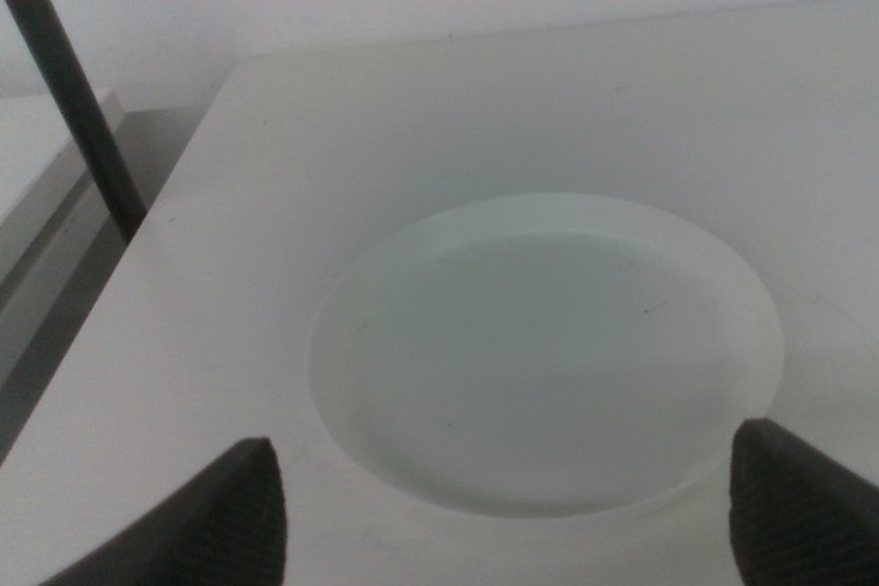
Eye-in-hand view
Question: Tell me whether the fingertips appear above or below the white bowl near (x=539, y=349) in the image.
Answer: below

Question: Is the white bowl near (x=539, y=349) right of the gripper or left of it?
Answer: right

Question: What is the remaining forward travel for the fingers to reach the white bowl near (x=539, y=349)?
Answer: 17.8 cm

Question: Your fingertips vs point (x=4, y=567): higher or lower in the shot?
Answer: higher

